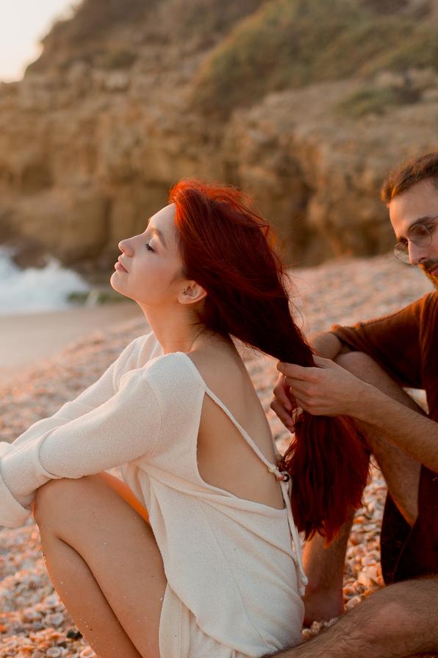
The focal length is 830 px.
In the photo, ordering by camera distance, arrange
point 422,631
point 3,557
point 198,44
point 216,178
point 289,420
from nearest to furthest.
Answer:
point 422,631 → point 289,420 → point 3,557 → point 216,178 → point 198,44

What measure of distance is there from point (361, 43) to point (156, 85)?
16.6 feet

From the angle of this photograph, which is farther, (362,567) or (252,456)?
(362,567)

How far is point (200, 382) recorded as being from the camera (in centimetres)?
230

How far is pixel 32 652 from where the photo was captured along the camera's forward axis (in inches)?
125

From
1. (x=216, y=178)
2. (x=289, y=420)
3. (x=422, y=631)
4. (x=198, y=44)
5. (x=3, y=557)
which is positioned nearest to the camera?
(x=422, y=631)

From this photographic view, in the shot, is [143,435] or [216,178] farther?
[216,178]

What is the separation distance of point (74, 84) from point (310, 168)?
994 centimetres

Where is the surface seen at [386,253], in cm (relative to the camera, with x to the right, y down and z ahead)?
(242, -109, 1204)

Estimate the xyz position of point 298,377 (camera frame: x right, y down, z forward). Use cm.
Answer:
(24, 15, 249)

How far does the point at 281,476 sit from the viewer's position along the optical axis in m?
2.55

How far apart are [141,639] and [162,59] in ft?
66.8

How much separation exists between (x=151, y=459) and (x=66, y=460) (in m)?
0.24

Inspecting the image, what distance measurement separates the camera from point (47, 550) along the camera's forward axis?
8.11 feet

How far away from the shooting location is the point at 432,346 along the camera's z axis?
3.10 meters

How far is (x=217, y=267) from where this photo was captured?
2.47 metres

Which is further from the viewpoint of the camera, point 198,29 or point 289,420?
point 198,29

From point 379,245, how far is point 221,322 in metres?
10.2

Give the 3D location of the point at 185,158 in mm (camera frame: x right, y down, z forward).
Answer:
(-681, -3457, 16744)

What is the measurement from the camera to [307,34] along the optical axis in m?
17.5

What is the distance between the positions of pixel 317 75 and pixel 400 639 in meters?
15.6

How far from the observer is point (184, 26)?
23.0 metres

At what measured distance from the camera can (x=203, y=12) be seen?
23.1 m
